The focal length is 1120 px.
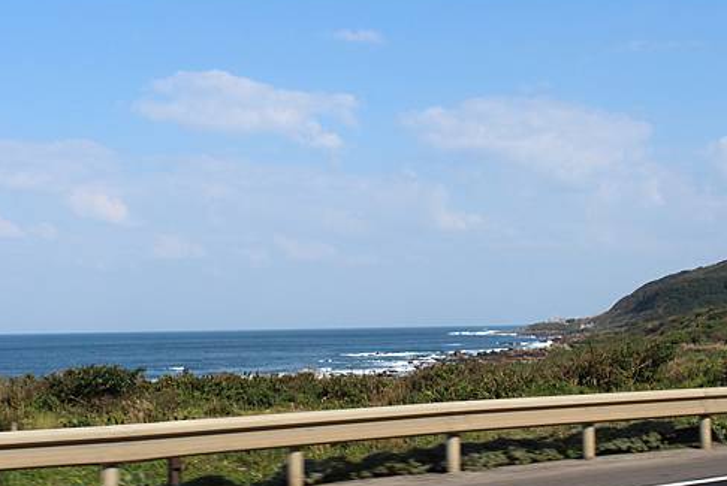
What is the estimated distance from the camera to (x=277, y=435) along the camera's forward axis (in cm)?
1098

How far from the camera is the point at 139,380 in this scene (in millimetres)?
25064

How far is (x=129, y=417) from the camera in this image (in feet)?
56.7

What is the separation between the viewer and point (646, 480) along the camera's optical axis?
1209cm

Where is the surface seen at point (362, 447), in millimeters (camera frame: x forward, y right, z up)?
(15314, -11, -2820)

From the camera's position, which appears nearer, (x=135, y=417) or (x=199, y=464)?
(x=199, y=464)

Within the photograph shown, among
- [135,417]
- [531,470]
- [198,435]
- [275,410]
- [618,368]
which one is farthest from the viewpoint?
[618,368]

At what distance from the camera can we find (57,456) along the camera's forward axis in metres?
9.70

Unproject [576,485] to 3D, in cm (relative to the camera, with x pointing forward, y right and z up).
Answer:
(1177, 224, -255)

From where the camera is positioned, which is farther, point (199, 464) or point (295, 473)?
point (199, 464)

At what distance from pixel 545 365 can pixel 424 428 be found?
51.2ft

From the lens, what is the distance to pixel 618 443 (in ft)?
47.3

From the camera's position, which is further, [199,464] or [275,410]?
[275,410]

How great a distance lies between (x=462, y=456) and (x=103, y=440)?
4621 millimetres

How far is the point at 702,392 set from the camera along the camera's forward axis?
14.7 meters

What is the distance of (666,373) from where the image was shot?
26.4 meters

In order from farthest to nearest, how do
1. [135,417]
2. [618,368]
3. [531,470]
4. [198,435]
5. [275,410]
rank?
[618,368], [275,410], [135,417], [531,470], [198,435]

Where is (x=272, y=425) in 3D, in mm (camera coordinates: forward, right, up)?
(10923, -889, -1794)

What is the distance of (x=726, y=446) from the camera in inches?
596

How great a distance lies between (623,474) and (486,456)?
61.5 inches

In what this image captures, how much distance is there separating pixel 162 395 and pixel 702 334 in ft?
118

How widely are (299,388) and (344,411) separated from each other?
13.9 meters

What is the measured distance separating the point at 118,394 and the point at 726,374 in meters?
12.9
